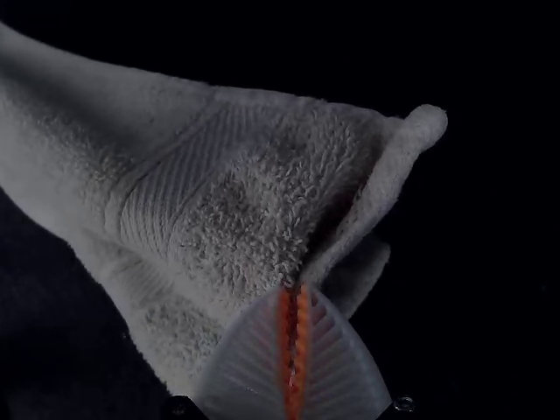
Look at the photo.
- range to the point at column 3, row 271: 28.0cm
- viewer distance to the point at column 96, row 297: 23.1cm
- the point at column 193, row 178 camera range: 16.0cm
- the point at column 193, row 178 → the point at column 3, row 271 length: 21.1cm
